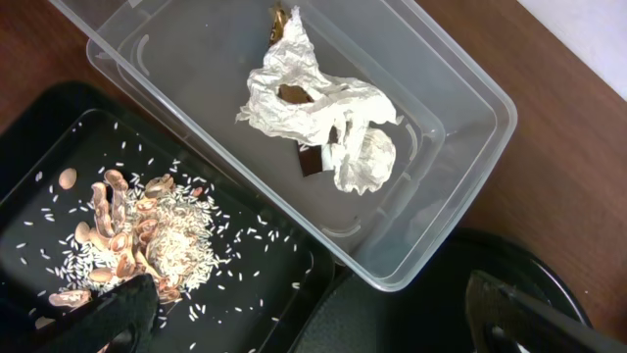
Operator question: is the black tray @ (64, 136) on the right of the gripper? -> no
What distance along the pointing axis separates the jaws from the black tray @ (64, 136), in mm? -> 189
